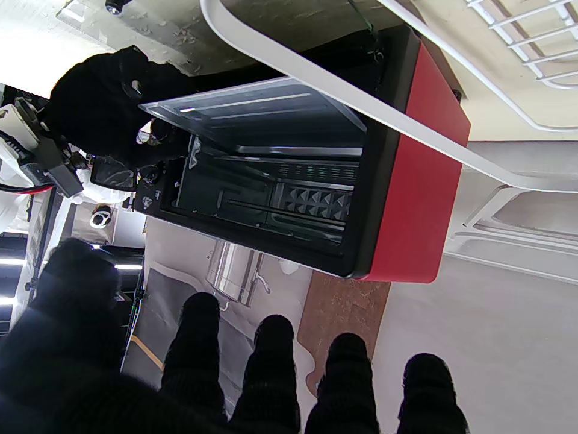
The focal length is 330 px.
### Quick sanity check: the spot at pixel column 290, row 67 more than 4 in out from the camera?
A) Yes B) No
A)

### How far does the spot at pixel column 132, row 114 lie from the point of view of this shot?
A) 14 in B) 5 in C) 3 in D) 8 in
A)

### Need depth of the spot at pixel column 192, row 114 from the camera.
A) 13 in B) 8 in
A)

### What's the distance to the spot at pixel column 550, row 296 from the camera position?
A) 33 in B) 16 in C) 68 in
B)

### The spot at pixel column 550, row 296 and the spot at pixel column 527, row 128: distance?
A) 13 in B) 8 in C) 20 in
B)

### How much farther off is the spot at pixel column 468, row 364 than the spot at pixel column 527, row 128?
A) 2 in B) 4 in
A)

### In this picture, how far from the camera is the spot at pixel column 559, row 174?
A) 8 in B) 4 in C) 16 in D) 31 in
C)

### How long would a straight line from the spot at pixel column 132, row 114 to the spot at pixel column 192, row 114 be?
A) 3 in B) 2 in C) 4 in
A)

